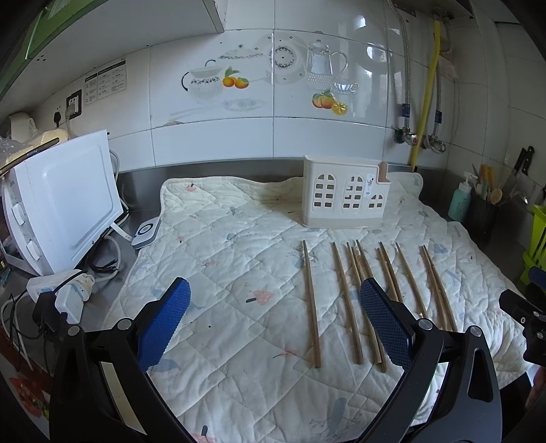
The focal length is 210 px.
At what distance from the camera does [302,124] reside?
1.627ft

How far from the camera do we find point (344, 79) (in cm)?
44.0

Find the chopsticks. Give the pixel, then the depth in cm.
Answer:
(346, 299), 26.7 cm

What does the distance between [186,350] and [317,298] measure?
0.185 meters

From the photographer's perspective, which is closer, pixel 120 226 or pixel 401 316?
pixel 401 316

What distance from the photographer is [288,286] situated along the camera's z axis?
293 millimetres

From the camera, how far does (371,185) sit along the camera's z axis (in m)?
0.395

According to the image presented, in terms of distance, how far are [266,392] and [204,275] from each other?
199mm

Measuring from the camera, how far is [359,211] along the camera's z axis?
422mm

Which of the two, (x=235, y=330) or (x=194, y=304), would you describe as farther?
(x=194, y=304)

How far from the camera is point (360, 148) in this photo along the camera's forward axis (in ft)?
1.770

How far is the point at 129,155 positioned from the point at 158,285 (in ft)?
1.366

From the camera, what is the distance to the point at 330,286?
29.1 cm

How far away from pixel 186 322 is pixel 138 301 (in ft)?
0.293

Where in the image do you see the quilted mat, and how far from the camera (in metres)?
(222,273), 0.314 metres

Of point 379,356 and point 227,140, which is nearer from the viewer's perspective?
point 379,356

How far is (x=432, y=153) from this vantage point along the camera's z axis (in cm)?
55.3

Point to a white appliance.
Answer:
(65, 200)

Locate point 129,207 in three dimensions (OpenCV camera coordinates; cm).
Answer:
(-43.8, -3.9, 52.1)

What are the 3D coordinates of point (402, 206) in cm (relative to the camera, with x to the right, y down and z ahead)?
(37.8, -4.2, 54.5)
